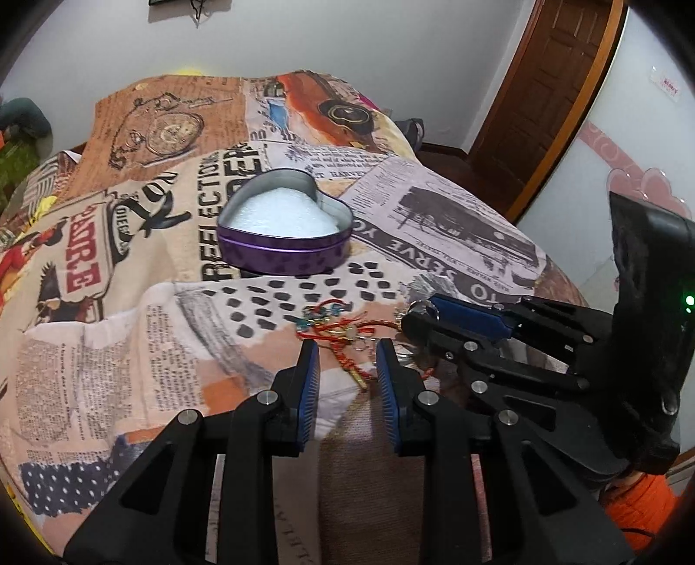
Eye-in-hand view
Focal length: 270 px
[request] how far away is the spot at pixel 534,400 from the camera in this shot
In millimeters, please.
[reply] 77 mm
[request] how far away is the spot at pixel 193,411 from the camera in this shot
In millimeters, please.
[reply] 66 mm
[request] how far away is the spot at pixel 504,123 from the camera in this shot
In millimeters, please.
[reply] 1469 mm
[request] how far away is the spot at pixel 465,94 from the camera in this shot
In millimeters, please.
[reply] 1491 mm
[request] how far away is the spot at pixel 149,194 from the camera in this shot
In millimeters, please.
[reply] 232 mm
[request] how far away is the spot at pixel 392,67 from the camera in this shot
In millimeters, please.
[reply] 1213 mm
